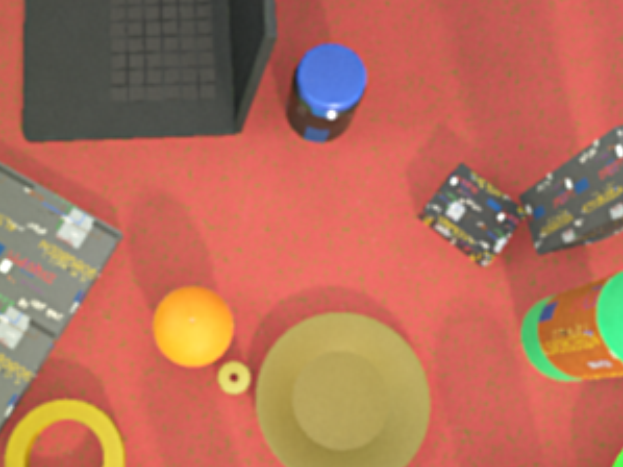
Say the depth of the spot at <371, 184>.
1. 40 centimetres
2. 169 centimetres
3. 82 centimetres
3
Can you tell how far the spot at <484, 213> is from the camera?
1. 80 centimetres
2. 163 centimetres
1
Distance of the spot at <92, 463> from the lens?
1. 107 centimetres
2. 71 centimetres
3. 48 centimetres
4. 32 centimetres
2
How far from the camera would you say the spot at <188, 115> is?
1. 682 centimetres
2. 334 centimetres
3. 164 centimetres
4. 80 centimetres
4
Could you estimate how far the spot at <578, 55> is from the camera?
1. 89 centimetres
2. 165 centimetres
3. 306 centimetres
1
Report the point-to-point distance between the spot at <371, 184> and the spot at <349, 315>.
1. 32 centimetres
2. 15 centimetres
2
